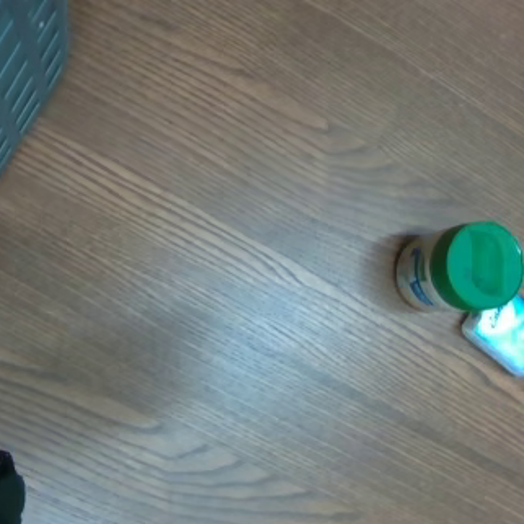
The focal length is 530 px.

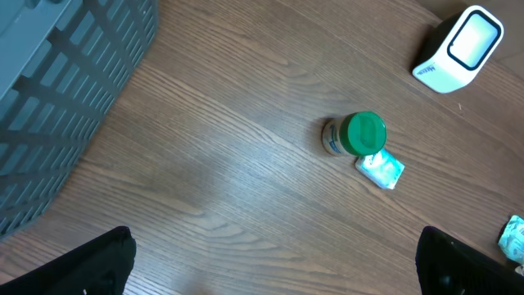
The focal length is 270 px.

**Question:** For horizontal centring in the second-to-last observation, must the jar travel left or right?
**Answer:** left

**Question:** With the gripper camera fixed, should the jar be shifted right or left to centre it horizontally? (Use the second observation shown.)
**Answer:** left

